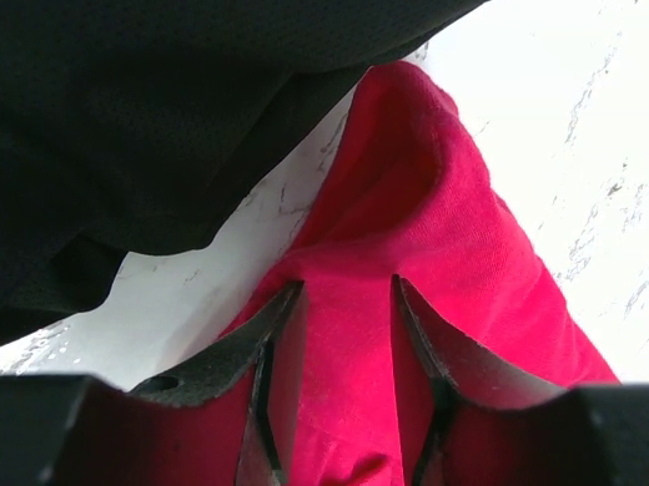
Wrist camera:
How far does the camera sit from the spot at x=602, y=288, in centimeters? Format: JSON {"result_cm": 27.6}
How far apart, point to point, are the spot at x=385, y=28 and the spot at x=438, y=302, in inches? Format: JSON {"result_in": 4.5}
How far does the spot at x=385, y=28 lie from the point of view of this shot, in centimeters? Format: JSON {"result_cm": 8.3}
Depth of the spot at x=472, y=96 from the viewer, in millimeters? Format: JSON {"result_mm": 162}
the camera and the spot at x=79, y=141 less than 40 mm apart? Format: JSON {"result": false}
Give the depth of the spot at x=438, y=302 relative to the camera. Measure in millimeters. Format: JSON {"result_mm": 177}
